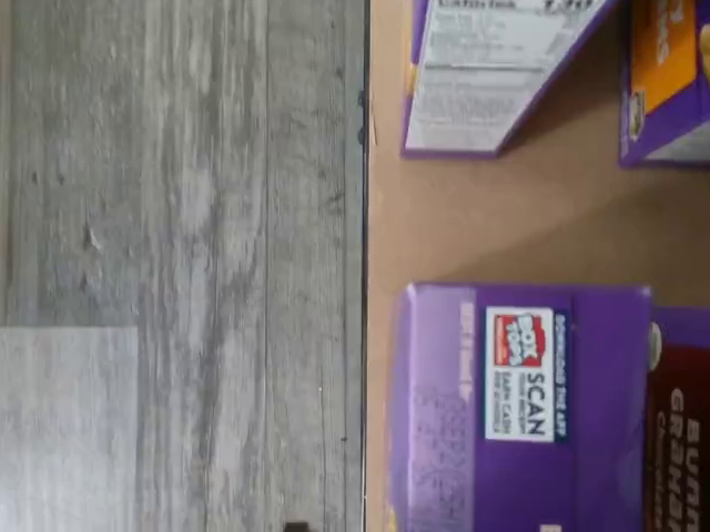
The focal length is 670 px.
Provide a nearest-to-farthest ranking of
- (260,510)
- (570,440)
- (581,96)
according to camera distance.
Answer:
1. (570,440)
2. (581,96)
3. (260,510)

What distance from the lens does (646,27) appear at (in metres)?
0.30

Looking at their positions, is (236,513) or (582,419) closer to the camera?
(582,419)

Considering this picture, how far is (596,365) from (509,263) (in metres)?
0.20

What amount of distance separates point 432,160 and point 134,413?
23.0cm

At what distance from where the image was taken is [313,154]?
1.331 ft

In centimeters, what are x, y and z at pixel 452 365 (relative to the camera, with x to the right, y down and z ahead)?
(1.7, 1.7, 13.1)

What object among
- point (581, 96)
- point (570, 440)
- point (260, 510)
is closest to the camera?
point (570, 440)

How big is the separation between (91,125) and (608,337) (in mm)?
366

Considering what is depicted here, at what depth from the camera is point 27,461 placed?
401mm

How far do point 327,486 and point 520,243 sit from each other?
18.4cm

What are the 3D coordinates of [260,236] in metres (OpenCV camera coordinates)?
(-0.063, -0.025, 0.404)

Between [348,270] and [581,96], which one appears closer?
[581,96]

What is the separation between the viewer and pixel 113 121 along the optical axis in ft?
1.34

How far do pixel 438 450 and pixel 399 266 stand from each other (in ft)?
0.67

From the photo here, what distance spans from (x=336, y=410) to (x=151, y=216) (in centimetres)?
16.2

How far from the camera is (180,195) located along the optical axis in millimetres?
406

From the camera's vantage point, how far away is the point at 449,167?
33.3 centimetres

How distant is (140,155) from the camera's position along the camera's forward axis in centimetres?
40.7

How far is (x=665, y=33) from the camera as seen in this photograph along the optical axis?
27.7cm

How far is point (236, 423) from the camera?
1.309ft

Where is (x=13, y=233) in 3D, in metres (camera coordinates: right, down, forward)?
(-0.212, -0.027, 0.407)
